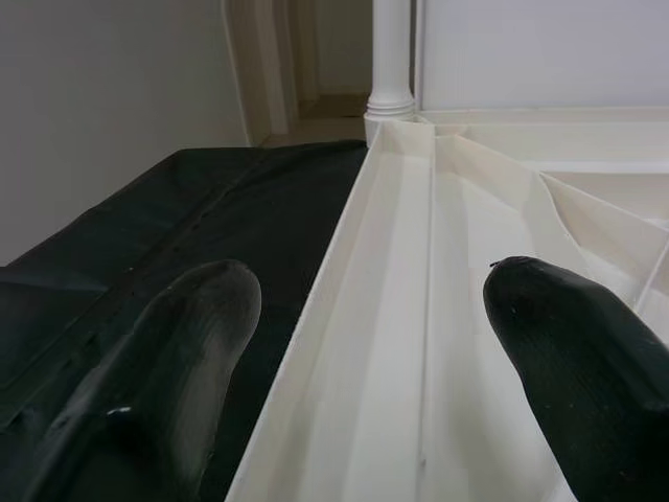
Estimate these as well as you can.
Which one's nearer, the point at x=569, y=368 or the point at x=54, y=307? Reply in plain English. Of the point at x=569, y=368 and the point at x=54, y=307, nearest the camera position is the point at x=569, y=368.
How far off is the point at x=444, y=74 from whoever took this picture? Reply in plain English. The range from the camera to the point at x=444, y=74 is 17.0 in.
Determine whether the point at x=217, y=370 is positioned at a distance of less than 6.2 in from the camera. Yes
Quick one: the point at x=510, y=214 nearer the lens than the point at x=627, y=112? Yes
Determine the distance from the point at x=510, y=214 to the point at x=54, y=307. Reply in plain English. Taking depth into account, the point at x=510, y=214 and the point at x=54, y=307 are 12.1 in apart.
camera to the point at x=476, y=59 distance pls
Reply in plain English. The distance from the camera to the point at x=476, y=59 is 16.4 in.
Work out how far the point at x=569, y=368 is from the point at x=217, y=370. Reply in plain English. Straight-line distance, the point at x=569, y=368 to the point at x=217, y=370: 2.4 in.
